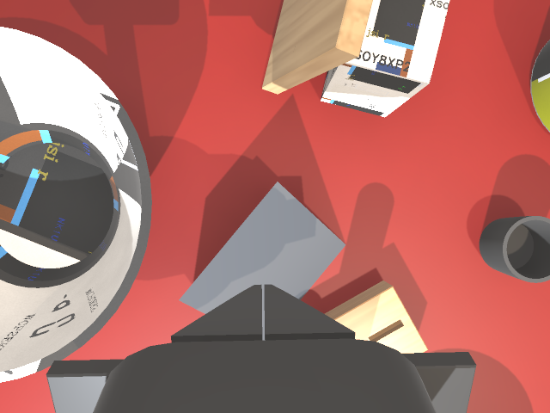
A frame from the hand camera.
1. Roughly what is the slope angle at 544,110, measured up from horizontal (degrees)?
90 degrees
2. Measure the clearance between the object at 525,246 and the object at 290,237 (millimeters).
76 millimetres
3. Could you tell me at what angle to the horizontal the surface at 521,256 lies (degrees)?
0 degrees
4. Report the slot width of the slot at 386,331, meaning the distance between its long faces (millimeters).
4 millimetres
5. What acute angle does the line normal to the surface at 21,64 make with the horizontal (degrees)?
23 degrees
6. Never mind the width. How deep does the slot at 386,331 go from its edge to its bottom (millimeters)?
6 millimetres
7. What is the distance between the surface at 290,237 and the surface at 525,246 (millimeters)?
135 millimetres
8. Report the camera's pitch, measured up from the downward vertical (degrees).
1 degree
